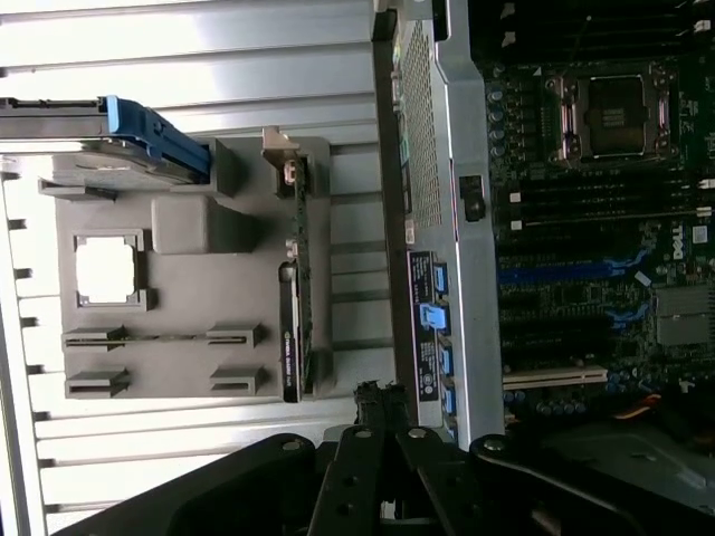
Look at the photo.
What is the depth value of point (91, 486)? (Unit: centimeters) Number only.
36.9
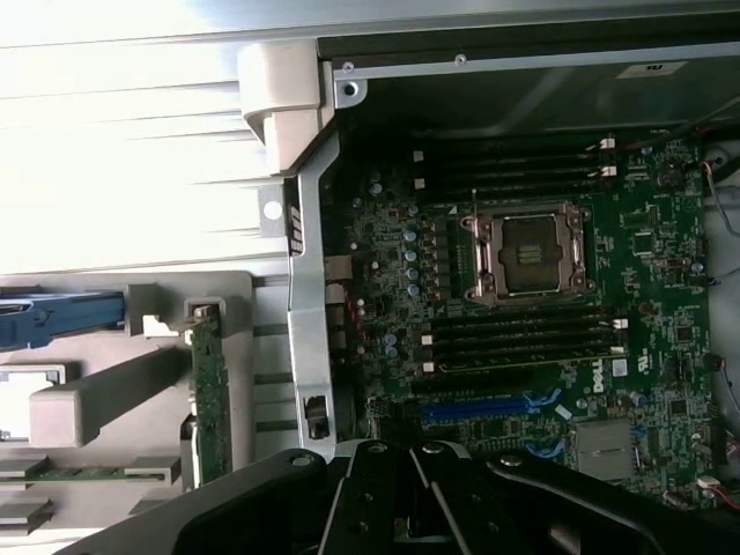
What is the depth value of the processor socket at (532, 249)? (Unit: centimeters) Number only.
34.9
